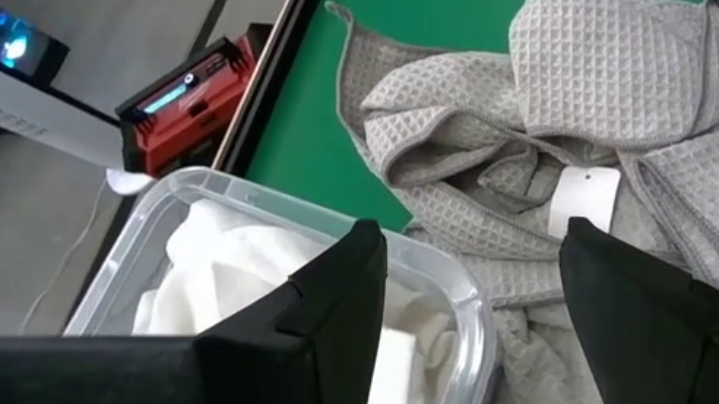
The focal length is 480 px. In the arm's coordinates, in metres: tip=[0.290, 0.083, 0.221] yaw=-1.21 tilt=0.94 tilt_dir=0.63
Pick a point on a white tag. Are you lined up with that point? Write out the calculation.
White tag: at (588, 185)
Where the gripper would land if it went straight down: (564, 362)
Error right in the image ≈ 0.030 m
Error up in the image ≈ 0.093 m
Image right, in the arm's axes = (cos(yaw), sin(yaw)) = (cos(-1.21), sin(-1.21)) = (0.353, -0.936)
Image up, in the arm's axes = (-sin(yaw), cos(yaw)) = (0.936, 0.353)
Move = error right · image right + error up · image up = 0.030 · (0.353, -0.936) + 0.093 · (0.936, 0.353) = (0.098, 0.005) m
New position = tip + move = (0.290, 0.083) + (0.098, 0.005) = (0.388, 0.088) m
Length of the move = √(0.098² + 0.005²) = 0.098 m
Lined up (within 0.02 m)? 0.098 ≥ 0.02, so no
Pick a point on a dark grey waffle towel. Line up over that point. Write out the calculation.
Dark grey waffle towel: at (620, 85)
Where the gripper would land if it went straight down: (564, 362)
Error right in the image ≈ 0.058 m
Error up in the image ≈ 0.143 m
Image right, in the arm's axes = (cos(yaw), sin(yaw)) = (cos(-1.21), sin(-1.21)) = (0.353, -0.936)
Image up, in the arm's axes = (-sin(yaw), cos(yaw)) = (0.936, 0.353)
Move = error right · image right + error up · image up = 0.058 · (0.353, -0.936) + 0.143 · (0.936, 0.353) = (0.154, -0.004) m
New position = tip + move = (0.290, 0.083) + (0.154, -0.004) = (0.444, 0.079) m
Length of the move = √(0.154² + (-0.004)²) = 0.154 m
Lined up before the move (within 0.02 m)? 0.154 ≥ 0.02, so no
